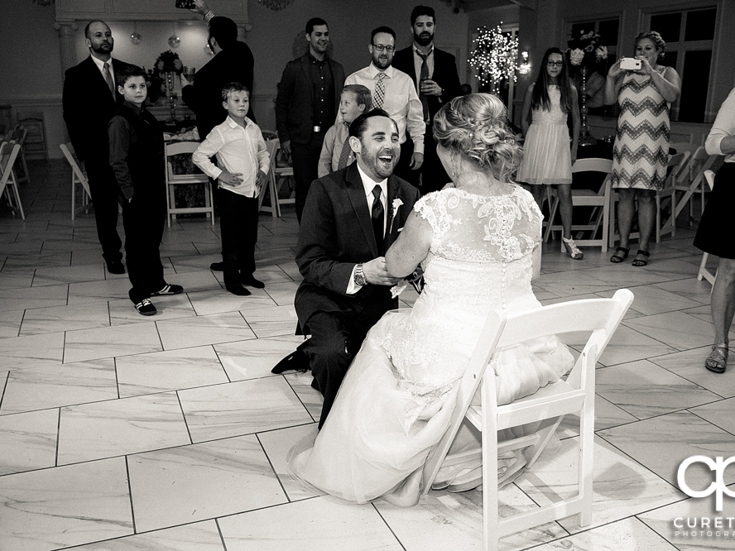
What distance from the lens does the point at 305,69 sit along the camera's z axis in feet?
16.8

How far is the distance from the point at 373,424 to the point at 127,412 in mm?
1339

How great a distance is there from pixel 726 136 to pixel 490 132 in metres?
1.78

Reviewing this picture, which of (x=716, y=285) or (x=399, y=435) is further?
(x=716, y=285)

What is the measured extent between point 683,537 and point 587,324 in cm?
79

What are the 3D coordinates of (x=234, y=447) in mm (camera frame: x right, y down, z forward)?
(-517, 669, 2724)

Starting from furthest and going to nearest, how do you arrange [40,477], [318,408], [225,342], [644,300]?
[644,300]
[225,342]
[318,408]
[40,477]

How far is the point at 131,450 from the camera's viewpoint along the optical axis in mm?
2688

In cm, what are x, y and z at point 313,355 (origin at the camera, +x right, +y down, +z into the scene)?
(-21, 31, 268)

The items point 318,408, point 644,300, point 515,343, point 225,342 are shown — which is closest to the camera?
point 515,343

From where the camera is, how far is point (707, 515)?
2.30 metres

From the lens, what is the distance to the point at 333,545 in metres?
2.12

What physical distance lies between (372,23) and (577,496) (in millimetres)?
13540

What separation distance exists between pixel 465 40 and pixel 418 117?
1120 centimetres

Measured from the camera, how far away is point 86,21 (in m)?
12.4

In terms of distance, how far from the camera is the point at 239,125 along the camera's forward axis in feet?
14.5

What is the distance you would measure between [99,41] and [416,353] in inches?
143

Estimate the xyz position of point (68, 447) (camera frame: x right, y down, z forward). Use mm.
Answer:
(-1160, 666, 2707)

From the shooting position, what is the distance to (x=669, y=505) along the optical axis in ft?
7.71

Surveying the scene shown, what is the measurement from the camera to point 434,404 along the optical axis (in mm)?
2140

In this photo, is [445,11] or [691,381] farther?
[445,11]

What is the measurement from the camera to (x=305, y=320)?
2.76 metres

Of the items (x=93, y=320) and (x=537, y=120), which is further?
(x=537, y=120)
